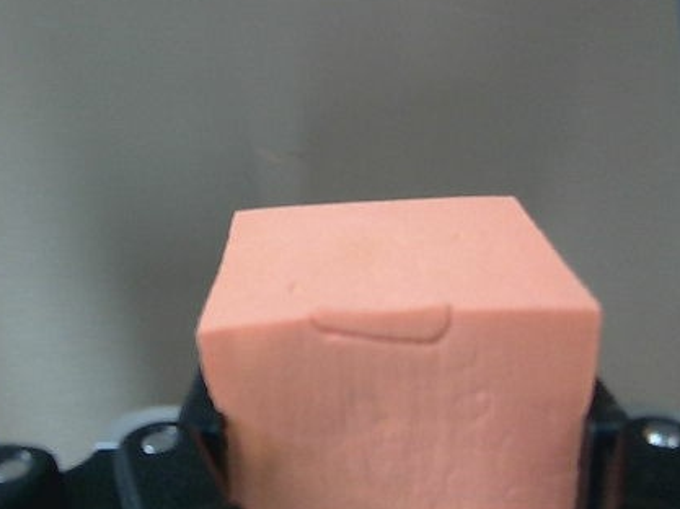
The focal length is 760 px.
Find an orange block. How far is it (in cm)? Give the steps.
Pixel: (401, 348)
Edges: (209, 386), (591, 386)
Apparent size = 591 − 209 = 382 px
Real size ≈ 5.9 cm
Distance from the camera = focal length × real size / apparent size = 760 × 5.9 / 382 = 11.7 cm
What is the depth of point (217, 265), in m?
0.231
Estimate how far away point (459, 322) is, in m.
0.115
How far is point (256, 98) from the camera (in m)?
0.221
